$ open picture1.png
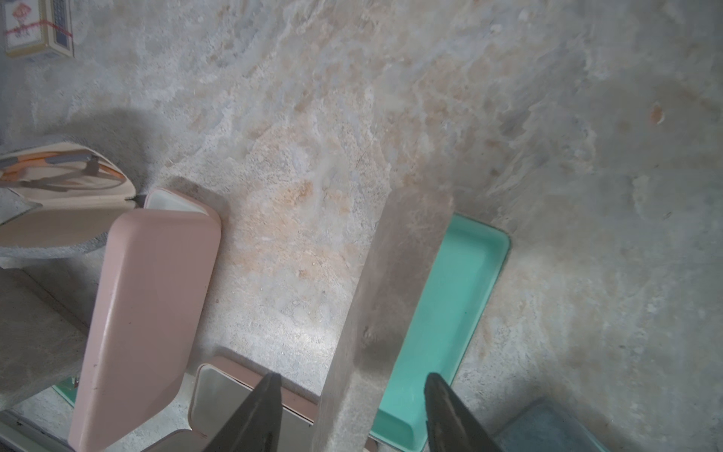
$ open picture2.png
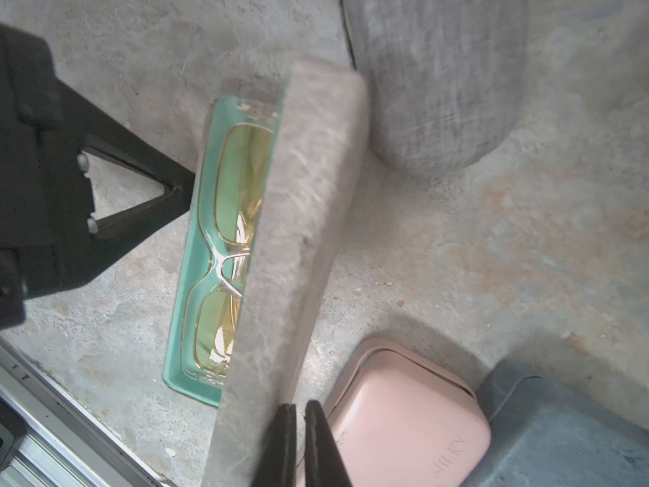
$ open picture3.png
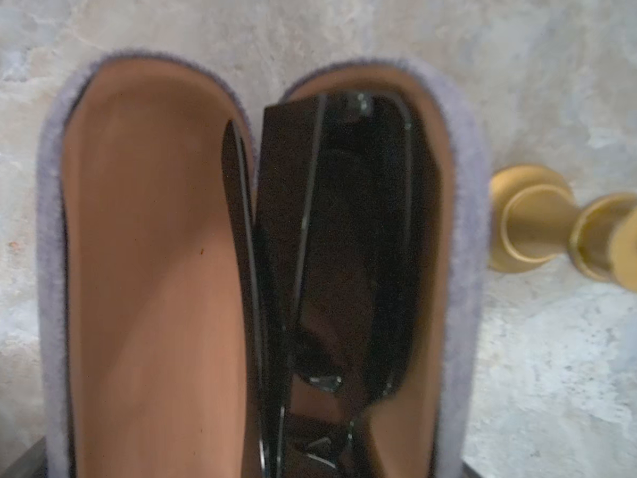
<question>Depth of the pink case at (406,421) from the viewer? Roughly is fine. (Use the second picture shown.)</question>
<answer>Around 136 mm.</answer>
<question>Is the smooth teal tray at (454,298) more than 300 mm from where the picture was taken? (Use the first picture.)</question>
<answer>no</answer>
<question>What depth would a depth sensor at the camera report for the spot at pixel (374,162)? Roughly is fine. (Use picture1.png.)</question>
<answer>The camera is 189 mm from the spot at pixel (374,162).</answer>
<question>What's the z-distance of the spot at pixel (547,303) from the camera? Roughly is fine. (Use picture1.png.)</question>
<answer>Close to 168 mm.</answer>
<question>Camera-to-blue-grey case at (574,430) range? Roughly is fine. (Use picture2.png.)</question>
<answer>I'd estimate 125 mm.</answer>
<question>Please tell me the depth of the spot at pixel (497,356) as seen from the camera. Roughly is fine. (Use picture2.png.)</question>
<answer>It's roughly 162 mm from the lens.</answer>
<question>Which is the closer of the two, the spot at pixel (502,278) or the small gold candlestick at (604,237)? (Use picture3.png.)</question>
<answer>The small gold candlestick at (604,237) is closer to the camera.</answer>
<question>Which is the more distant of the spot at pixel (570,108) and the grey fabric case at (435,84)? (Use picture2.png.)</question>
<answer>The farther one is the spot at pixel (570,108).</answer>
